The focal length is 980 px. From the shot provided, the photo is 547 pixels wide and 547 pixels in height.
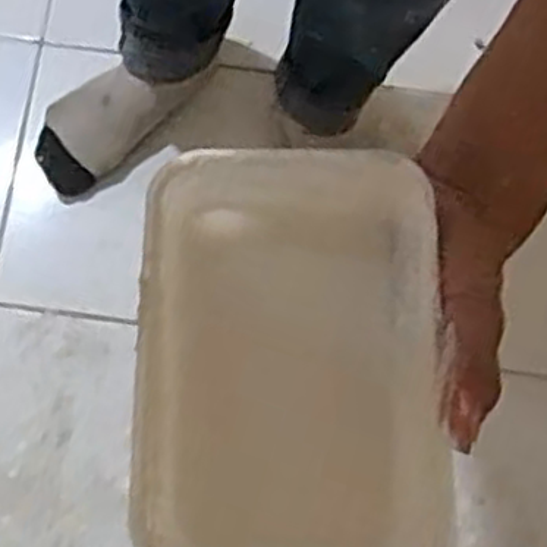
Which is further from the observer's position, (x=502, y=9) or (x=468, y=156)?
(x=502, y=9)

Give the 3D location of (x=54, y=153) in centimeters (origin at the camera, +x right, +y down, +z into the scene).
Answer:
(-22.2, -12.2, 97.2)

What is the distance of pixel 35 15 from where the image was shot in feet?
3.418

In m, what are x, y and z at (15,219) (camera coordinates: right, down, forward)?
(-0.262, -0.055, 0.973)

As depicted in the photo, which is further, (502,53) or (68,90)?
(68,90)

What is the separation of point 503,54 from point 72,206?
2.107 feet

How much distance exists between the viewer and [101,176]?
3.204ft

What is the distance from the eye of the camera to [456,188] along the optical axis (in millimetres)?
414

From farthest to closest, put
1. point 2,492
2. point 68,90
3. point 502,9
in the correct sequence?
point 502,9 > point 68,90 > point 2,492

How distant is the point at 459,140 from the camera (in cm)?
41.8

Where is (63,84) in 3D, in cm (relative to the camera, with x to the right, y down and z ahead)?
(-22.0, -19.8, 100.1)

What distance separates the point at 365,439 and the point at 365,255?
0.254ft

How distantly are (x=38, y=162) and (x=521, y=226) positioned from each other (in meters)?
0.667

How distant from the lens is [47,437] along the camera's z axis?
909mm

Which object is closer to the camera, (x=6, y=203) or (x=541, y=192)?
(x=541, y=192)

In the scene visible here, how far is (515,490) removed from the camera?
0.956 m

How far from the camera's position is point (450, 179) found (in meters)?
0.416

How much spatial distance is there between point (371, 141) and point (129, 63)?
0.851ft

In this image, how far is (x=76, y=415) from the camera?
924mm

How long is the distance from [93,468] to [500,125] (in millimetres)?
622

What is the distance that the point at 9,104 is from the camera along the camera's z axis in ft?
3.295

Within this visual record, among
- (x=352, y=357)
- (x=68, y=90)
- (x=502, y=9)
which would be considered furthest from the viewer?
(x=502, y=9)

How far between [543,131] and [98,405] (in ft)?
2.051
